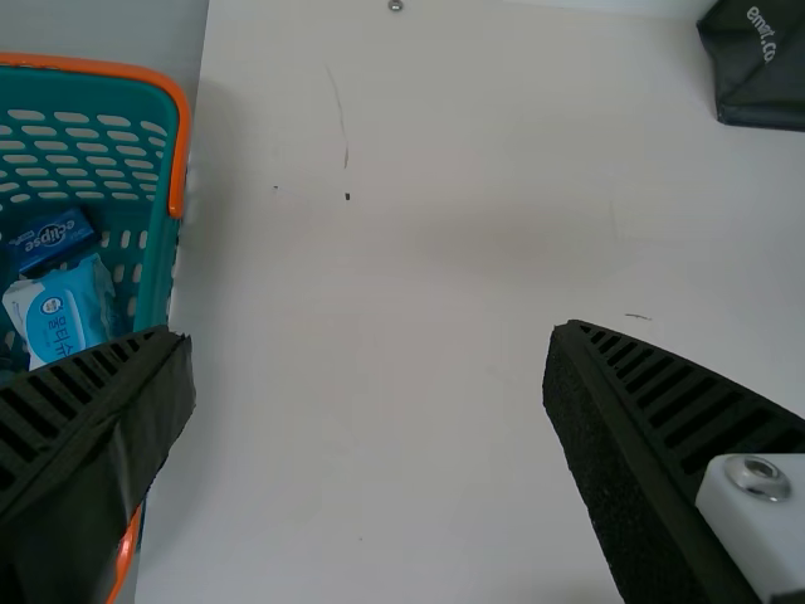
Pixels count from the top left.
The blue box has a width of 48 mm.
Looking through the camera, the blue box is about 479 mm away.
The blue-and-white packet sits 426 mm from the camera.
